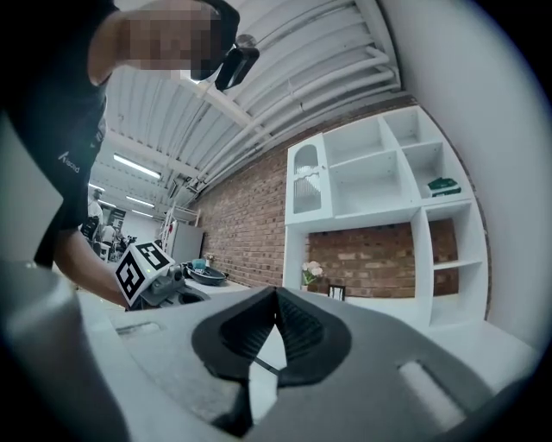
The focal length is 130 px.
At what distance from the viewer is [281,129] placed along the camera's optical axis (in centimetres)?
153.1

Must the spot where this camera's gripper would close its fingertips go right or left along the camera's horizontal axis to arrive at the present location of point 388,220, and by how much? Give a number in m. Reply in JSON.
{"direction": "right", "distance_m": 0.629}

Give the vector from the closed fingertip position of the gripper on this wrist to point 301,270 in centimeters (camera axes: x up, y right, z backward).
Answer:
(-31.6, 18.1, -78.3)

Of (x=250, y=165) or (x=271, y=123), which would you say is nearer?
(x=271, y=123)

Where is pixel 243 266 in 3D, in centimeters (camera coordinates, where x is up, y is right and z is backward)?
(-56.0, -39.7, -147.0)

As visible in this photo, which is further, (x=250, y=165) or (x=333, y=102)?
(x=250, y=165)

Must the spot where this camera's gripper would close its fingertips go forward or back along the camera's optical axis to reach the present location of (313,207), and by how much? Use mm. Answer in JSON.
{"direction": "forward", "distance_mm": 627}

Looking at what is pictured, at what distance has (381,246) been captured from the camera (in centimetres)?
69.3

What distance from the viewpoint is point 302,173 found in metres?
0.848

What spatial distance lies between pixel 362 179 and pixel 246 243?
1.359 metres

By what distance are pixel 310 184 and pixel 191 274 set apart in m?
1.336

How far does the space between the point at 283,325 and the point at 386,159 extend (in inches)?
35.37

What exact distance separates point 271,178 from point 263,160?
459 mm

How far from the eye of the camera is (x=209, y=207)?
2.669 metres

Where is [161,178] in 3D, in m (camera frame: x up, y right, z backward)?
(1.251, -3.532, -3.126)

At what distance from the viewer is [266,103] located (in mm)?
1432

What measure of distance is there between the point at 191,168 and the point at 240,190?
6.146ft

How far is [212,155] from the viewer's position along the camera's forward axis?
241.5 centimetres

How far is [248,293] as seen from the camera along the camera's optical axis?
0.095 meters

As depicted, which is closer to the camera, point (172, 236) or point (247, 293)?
point (247, 293)

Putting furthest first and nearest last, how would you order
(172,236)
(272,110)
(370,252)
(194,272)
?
1. (172,236)
2. (272,110)
3. (194,272)
4. (370,252)

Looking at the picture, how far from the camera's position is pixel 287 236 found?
0.815m

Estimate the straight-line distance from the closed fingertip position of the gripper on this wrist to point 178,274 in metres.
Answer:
0.185

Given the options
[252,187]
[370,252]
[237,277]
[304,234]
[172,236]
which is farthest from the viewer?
[172,236]

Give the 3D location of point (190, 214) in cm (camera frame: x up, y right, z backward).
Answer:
(11.2, -211.5, -283.0)

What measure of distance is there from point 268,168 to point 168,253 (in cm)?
229.4

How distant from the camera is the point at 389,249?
0.656m
